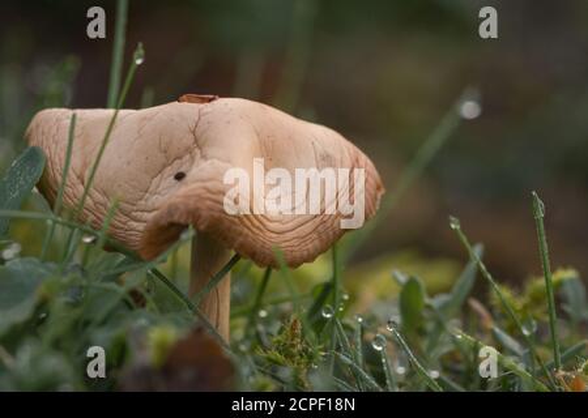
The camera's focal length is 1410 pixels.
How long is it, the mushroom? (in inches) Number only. 2.0
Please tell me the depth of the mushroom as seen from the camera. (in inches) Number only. 7.4
